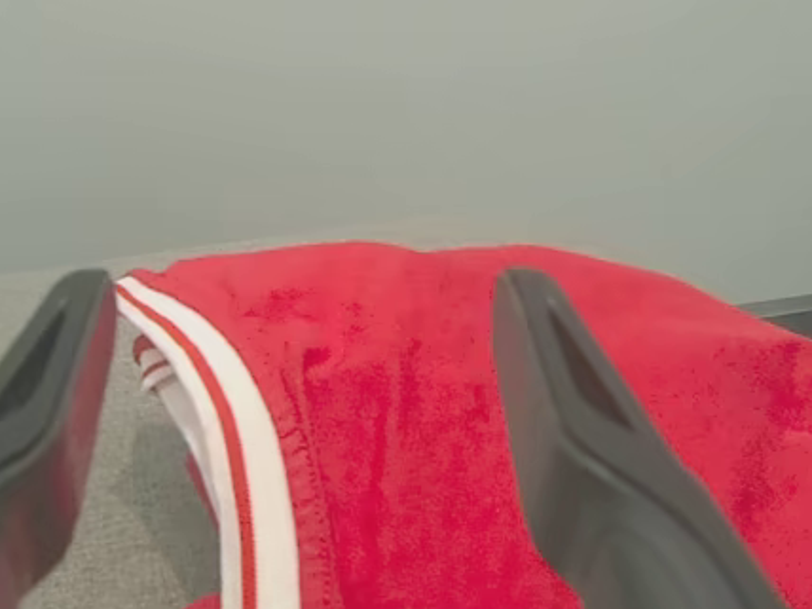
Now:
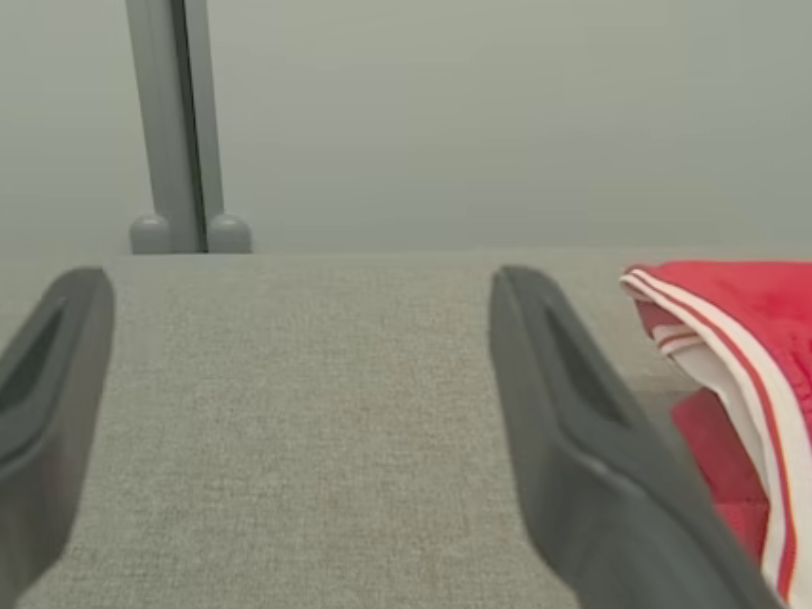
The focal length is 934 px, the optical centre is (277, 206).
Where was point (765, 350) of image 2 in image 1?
[248, 370]
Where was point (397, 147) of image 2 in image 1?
[6, 153]
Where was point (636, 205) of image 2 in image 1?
[281, 193]
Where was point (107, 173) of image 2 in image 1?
out of view
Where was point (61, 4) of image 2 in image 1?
out of view
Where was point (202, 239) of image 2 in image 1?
out of view
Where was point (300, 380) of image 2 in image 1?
out of view
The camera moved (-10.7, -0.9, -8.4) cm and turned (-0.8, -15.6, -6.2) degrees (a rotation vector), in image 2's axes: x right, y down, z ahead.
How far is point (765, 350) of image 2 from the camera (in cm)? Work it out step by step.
In image 1: (248, 370)
Lens distortion: small
Corrected for the turn = (248, 370) rotated by (0.8, 15.6, 6.2) degrees = (488, 371)
Disparity in x = 488 - 765 = -277 px
Pixels from centre = 488 - 277 = 211 px
Depth = (focal length * move right - pixels from centre * move ahead) / disparity = (934 * (-10.7) - 211 * (-8.4)) / (-277) = (-9993.8 - (-1772.4)) / (-277) = -8221.4 / (-277) = 29.7 cm
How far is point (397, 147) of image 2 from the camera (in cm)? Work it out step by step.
In image 1: (6, 153)
Lens distortion: small
Corrected for the turn = (6, 153) rotated by (0.8, 15.6, 6.2) degrees = (275, 128)
Disparity in x = 275 - 397 = -122 px
Pixels from centre = 275 - 277 = -2 px
Depth = (focal length * move right - pixels from centre * move ahead) / disparity = (934 * (-10.7) - (-2) * (-8.4)) / (-122) = (-9993.8 - 16.8) / (-122) = -10010.6 / (-122) = 82.1 cm
